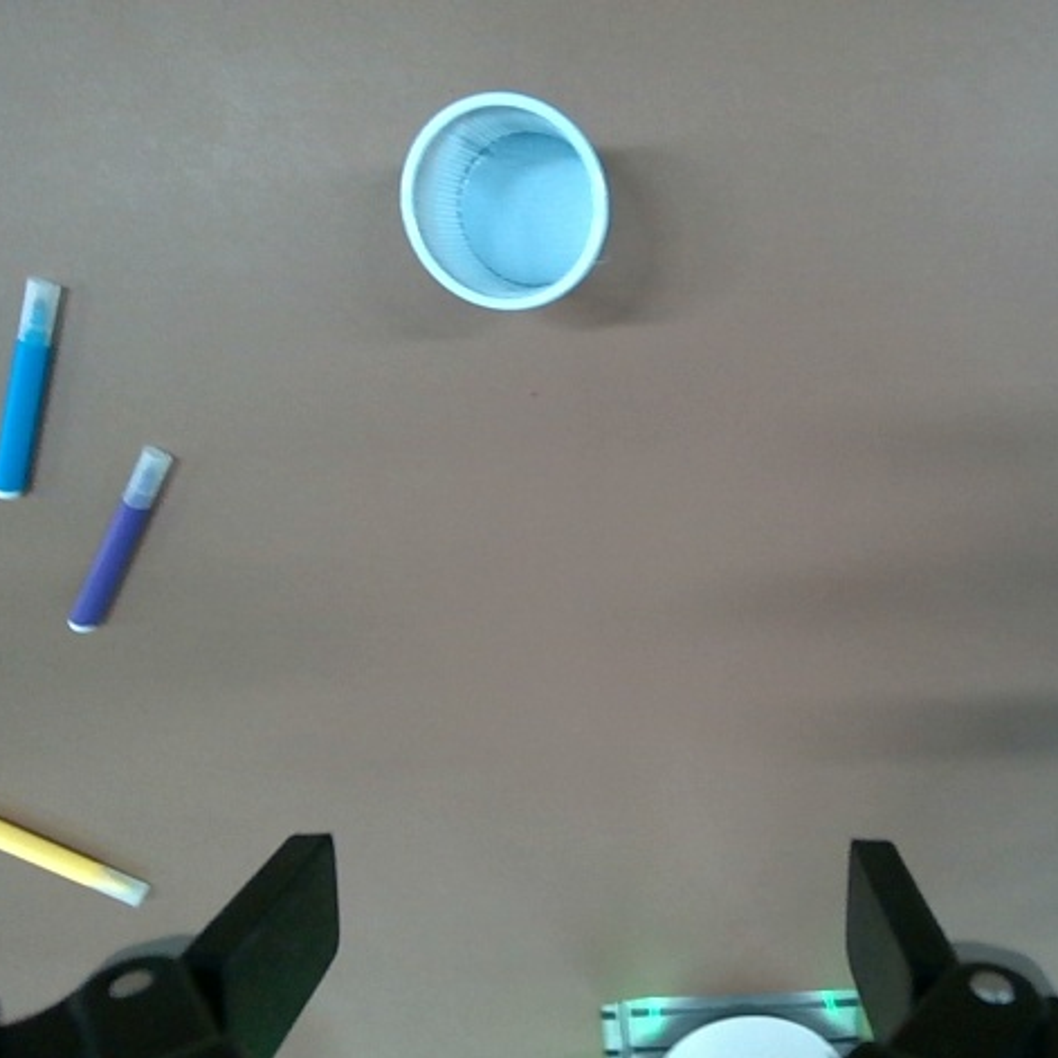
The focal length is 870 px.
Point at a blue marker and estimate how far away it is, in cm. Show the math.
Pixel: (41, 293)
Opposite edges: (6, 496), (45, 282)
Span in the image = √((45 - 6)² + (496 - 282)²) = 218 px
Real span ≈ 13.0 cm
Depth = focal length · real span / span in the image = 870 · 13.0 / 218 = 51.9 cm
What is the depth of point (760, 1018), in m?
0.643
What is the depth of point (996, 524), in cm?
53.4
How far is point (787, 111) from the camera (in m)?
0.458
